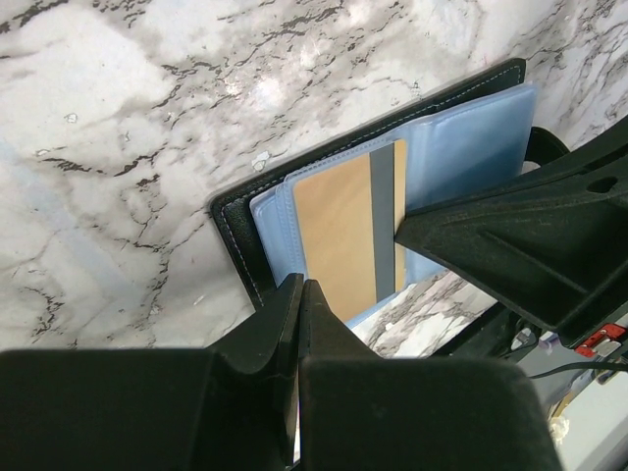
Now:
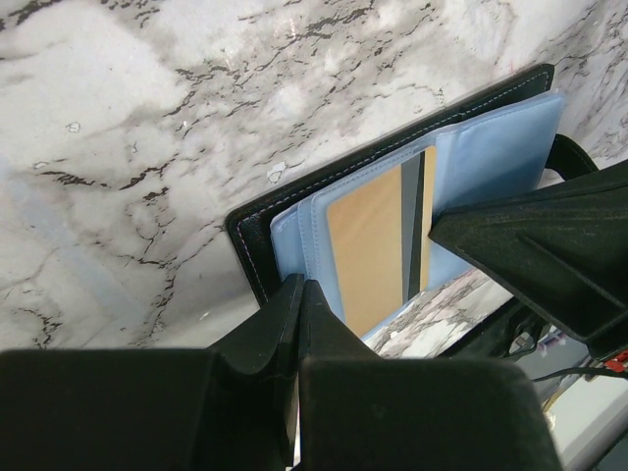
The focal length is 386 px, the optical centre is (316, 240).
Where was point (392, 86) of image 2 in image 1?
[368, 80]
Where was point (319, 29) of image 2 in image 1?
[293, 27]
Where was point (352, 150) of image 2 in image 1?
[331, 140]
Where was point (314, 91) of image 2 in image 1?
[292, 85]
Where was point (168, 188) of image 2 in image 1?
[159, 175]
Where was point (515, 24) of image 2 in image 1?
[485, 19]
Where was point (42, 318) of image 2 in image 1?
[46, 297]
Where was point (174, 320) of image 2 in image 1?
[169, 303]
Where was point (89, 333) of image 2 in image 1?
[90, 313]
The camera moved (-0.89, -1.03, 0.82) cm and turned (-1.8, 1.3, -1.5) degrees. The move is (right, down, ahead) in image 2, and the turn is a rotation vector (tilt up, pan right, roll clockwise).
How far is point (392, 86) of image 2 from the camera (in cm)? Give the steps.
Same point in image 1: (368, 80)
Lens distortion: small
Without the rotation = (368, 80) rotated by (1.8, -1.3, 1.5) degrees = (364, 67)
Parallax in x = 364 - 392 = -28 px
Pixels from centre = 364 - 316 = 48 px
Depth = (focal length * move right - pixels from centre * move ahead) / parallax = (386 * (-0.89) - 48 * 0.82) / (-28) = (-343.54 - 39.36) / (-28) = -382.9 / (-28) = 13.7 cm
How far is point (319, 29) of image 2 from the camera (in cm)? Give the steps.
Same point in image 1: (293, 27)
Lens distortion: small
Without the rotation = (293, 27) rotated by (1.8, -1.3, 1.5) degrees = (290, 10)
Parallax in x = 290 - 319 = -29 px
Pixels from centre = 290 - 316 = -26 px
Depth = (focal length * move right - pixels from centre * move ahead) / parallax = (386 * (-0.89) - (-26) * 0.82) / (-29) = (-343.54 - (-21.32)) / (-29) = -322.22 / (-29) = 11.1 cm
